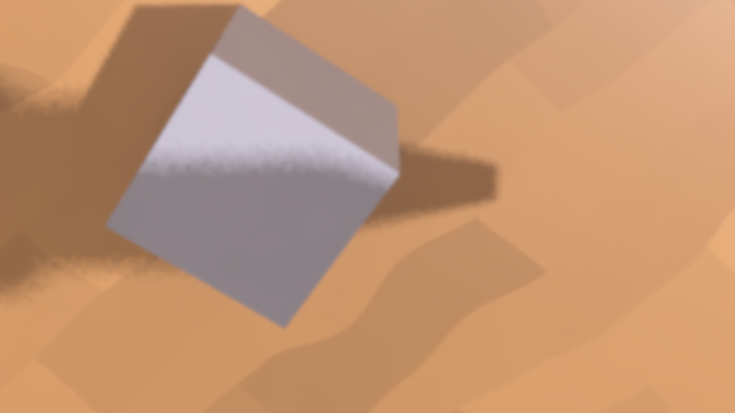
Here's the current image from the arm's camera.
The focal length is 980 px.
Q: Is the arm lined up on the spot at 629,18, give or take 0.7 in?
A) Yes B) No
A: B
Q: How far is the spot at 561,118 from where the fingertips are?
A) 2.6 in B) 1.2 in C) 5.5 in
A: A
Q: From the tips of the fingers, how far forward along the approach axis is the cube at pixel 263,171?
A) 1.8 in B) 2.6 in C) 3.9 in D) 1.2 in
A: D
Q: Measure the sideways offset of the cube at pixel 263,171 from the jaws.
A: 0.6 in left.
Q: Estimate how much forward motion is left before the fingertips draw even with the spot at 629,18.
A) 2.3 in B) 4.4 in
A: A
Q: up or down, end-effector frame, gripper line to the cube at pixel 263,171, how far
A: 0.5 in up.
